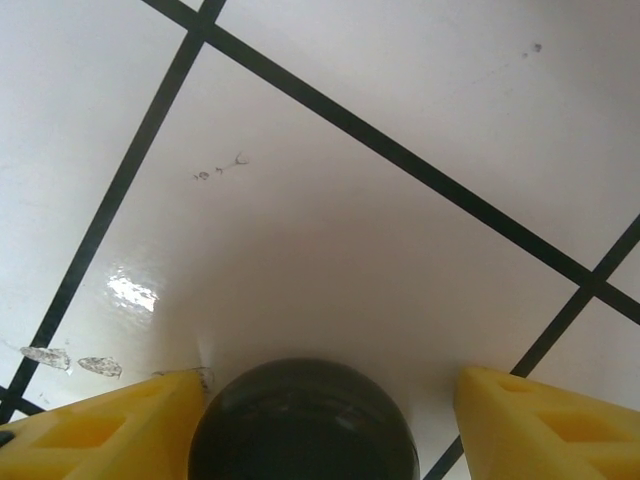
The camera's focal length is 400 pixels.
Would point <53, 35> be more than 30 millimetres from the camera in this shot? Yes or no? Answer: yes
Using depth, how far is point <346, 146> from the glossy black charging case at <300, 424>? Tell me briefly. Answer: roughly 56 millimetres
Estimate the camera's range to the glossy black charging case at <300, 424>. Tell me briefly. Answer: The glossy black charging case at <300, 424> sits about 74 millimetres away.
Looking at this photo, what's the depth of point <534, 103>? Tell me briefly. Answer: Looks like 79 millimetres.
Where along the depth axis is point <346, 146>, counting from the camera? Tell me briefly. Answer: Looks like 82 millimetres.
